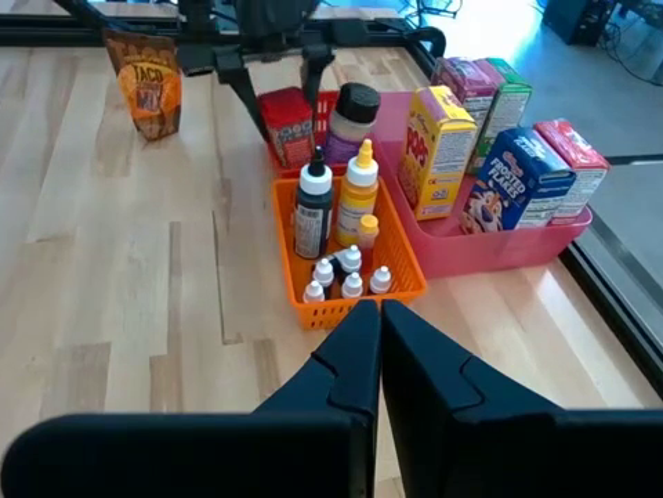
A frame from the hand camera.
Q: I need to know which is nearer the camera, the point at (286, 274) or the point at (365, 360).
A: point at (365, 360)
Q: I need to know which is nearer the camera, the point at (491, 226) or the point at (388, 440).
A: point at (388, 440)
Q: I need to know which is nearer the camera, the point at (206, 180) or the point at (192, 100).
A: point at (206, 180)
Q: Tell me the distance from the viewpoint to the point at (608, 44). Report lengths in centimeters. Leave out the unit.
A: 312.6
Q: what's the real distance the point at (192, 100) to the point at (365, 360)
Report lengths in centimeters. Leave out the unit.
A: 62.6
